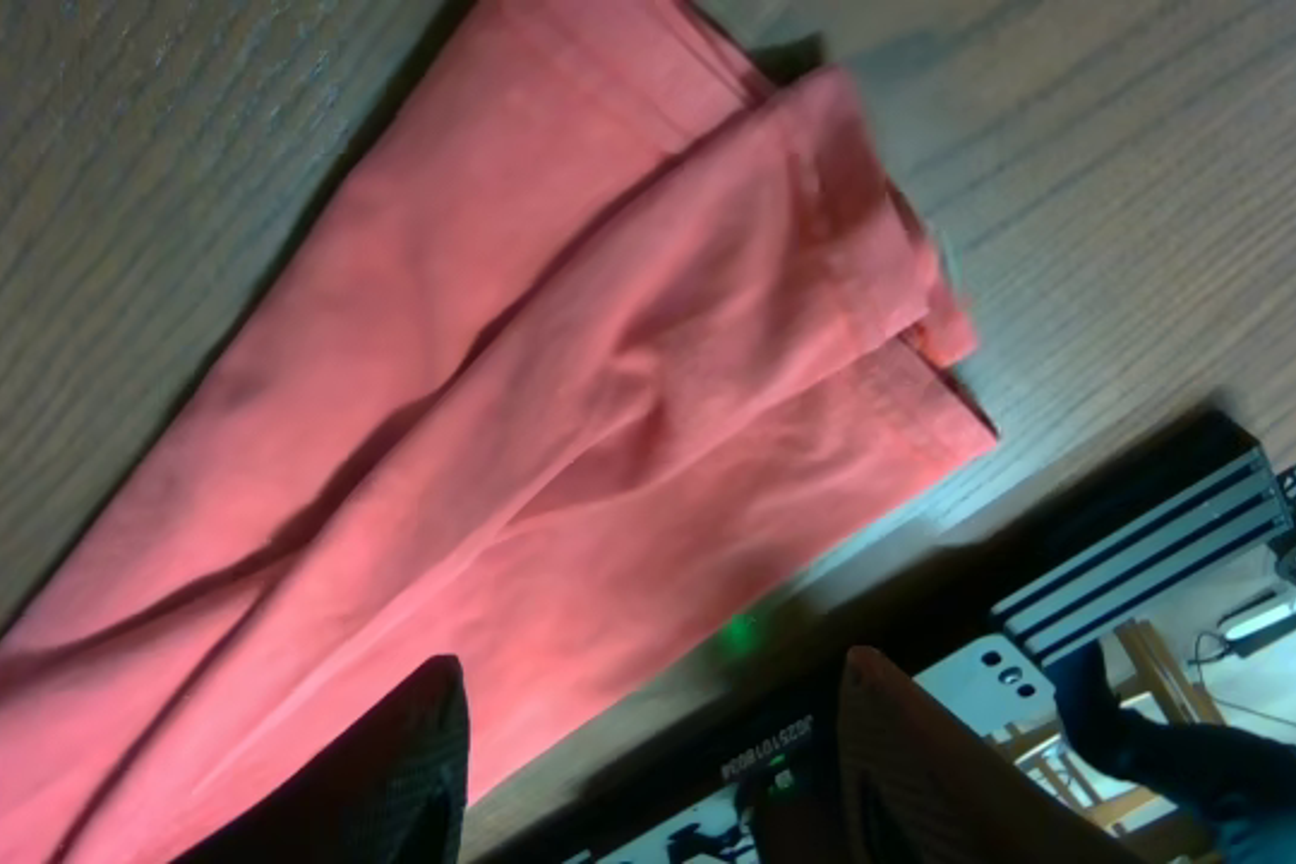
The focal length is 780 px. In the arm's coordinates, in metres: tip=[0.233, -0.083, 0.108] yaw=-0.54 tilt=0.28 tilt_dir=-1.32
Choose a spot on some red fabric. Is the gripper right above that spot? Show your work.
Red fabric: pixel (572, 394)
Where the gripper would land: (559, 326)
Error right in the picture ≈ 0.001 m
Error up in the picture ≈ -0.016 m
Picture right, in the arm's axes = (cos(yaw), sin(yaw)) = (cos(-0.54), sin(-0.54)) = (0.858, -0.514)
Picture up, in the arm's axes = (-sin(yaw), cos(yaw)) = (0.514, 0.858)
Move = error right × picture right + error up × picture up = 0.001 × (0.858, -0.514) + (-0.016) × (0.514, 0.858) = (-0.007, -0.014) m
New position = tip + move = (0.233, -0.083) + (-0.007, -0.014) = (0.226, -0.097) m
Distance to move = √((-0.007)² + (-0.014)²) = 0.016 m
Lined up (within 0.02 m)? 0.016 < 0.02, so yes
